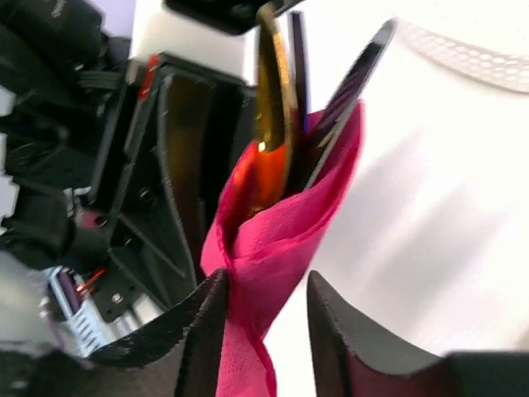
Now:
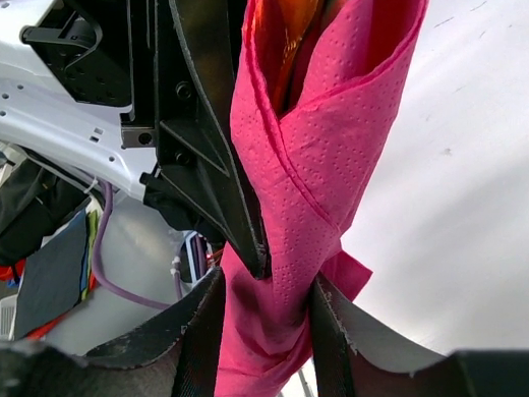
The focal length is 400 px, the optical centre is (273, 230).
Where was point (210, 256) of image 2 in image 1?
[81, 288]
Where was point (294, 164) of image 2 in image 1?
moved
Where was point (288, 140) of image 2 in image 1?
moved
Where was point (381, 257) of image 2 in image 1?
hidden
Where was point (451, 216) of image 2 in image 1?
hidden
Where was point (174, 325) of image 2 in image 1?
on the gripper
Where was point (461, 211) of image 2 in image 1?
hidden
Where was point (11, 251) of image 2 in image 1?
out of view
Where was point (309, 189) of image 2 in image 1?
moved
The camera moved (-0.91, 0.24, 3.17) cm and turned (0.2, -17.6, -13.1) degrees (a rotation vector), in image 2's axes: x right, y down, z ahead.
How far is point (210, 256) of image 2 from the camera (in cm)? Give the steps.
Same point in image 1: (81, 288)
Lens distortion: small
Corrected for the turn = (81, 288) rotated by (-0.2, 17.6, 13.1) degrees = (208, 256)
Parallax in x = 208 - 210 = -2 px, too small to triangulate
Depth ~ 55.8 cm
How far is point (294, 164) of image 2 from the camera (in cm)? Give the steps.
Same point in image 1: it moved, so can't triangulate
Depth ~ 10.1 cm
